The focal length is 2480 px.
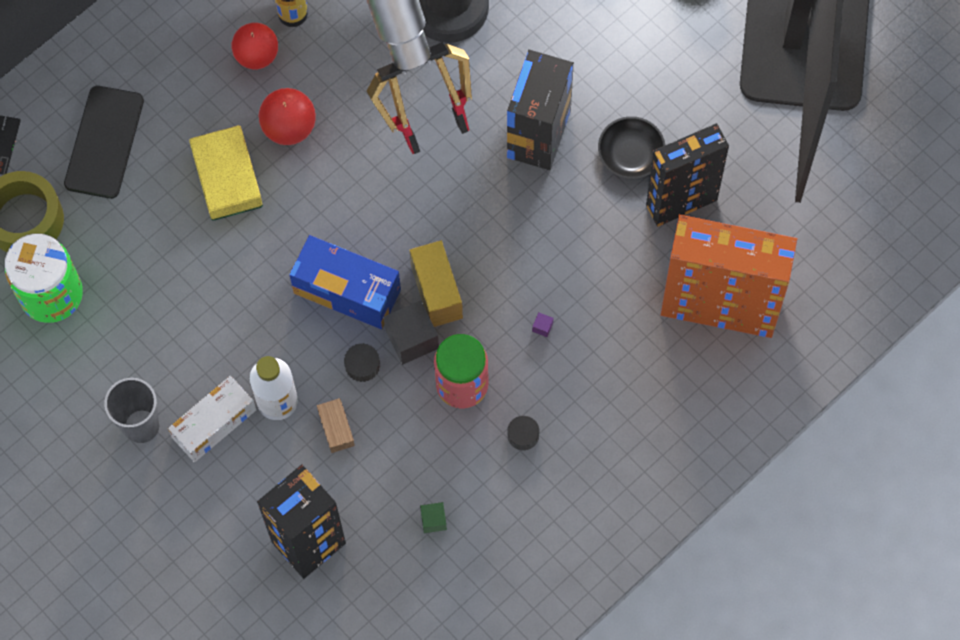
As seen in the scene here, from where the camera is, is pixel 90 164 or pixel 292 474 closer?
pixel 292 474

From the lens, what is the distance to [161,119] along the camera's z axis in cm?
345.3

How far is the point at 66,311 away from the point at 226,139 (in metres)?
0.322

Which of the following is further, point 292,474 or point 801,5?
point 801,5

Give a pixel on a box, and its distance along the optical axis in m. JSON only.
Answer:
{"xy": [539, 109], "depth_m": 3.279}

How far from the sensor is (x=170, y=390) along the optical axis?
3322mm

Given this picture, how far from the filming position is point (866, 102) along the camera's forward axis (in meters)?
3.451

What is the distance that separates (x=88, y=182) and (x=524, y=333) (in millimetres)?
637

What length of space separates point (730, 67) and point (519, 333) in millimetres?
492

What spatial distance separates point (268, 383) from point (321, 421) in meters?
0.128

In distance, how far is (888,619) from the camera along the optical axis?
154.66 inches

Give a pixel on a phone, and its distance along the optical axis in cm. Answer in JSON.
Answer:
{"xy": [104, 142], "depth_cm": 343.4}

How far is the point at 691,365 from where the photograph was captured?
3.326m

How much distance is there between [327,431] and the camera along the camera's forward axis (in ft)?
10.742

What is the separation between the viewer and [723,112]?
11.313ft

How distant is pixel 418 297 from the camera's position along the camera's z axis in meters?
3.362

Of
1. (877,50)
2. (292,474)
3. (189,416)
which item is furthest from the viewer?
(877,50)

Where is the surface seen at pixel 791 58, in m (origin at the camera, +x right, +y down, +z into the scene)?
(0.434, -0.365, 3.464)

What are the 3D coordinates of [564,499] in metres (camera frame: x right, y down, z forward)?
(0.111, 0.236, 3.267)
